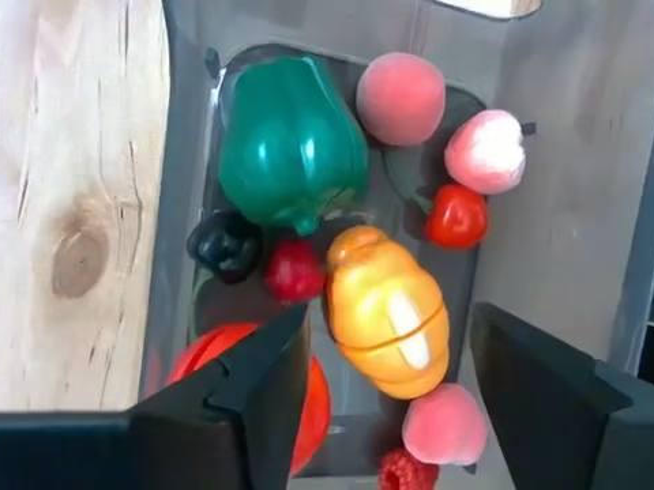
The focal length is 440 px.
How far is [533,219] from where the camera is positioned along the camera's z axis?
0.178 meters

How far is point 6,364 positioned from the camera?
6.59 inches

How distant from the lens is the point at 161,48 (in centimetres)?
16.7

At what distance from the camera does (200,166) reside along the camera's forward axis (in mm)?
174

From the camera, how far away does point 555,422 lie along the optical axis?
67mm

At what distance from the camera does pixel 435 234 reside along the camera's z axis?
176 mm

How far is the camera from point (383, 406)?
0.647 ft

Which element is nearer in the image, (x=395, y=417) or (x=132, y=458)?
(x=132, y=458)

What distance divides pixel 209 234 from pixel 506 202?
126 mm

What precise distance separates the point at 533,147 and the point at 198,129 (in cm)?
13.6

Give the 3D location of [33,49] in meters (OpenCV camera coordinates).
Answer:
(-0.101, -0.068, 0.160)

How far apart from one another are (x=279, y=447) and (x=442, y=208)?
0.120 metres

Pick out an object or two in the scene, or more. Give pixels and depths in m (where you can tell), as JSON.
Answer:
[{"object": "green pepper", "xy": [290, 142], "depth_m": 0.132}, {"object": "pink apple", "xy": [484, 150], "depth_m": 0.161}, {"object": "red tomato", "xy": [314, 419], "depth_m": 0.144}, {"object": "red strawberry", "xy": [457, 215], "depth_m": 0.171}, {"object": "container", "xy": [547, 204]}]

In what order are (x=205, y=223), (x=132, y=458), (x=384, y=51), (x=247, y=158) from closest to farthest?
(x=132, y=458) → (x=247, y=158) → (x=205, y=223) → (x=384, y=51)

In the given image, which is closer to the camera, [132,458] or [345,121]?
[132,458]

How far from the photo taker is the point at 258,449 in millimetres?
66

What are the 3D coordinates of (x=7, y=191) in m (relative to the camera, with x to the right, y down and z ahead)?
(-0.112, -0.019, 0.162)

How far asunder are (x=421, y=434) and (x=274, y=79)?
0.144 metres
